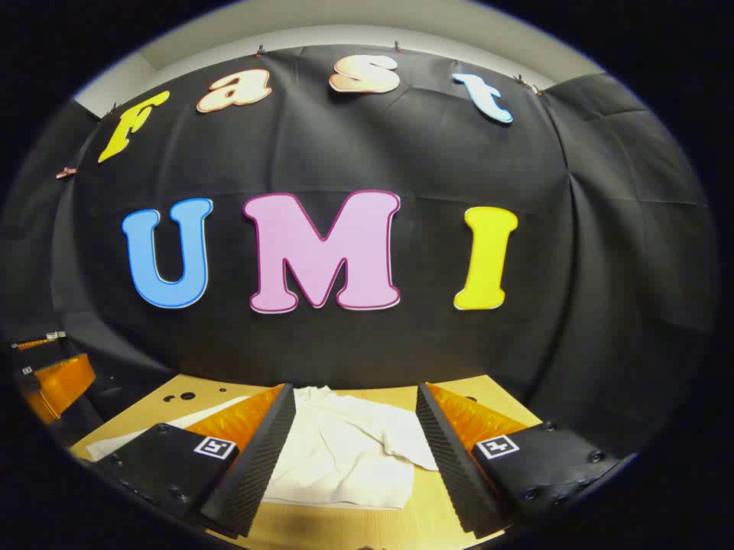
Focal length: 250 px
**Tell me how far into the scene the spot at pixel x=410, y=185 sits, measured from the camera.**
Approx. 20.1 inches

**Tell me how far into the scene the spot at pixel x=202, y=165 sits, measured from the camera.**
Approx. 16.9 inches

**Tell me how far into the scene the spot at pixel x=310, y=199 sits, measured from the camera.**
Approx. 19.4 inches

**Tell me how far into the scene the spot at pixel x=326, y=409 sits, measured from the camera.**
Approx. 21.0 inches

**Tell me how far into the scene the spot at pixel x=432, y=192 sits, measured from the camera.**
Approx. 20.5 inches

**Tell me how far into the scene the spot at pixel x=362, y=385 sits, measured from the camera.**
Approx. 26.7 inches

